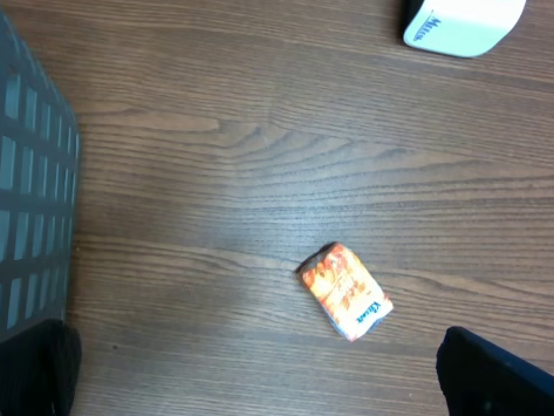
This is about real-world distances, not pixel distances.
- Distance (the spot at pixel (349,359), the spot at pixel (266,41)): 31.8 centimetres.
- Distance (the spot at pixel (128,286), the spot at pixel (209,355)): 9.8 centimetres.
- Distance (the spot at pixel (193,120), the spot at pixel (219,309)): 18.0 centimetres.
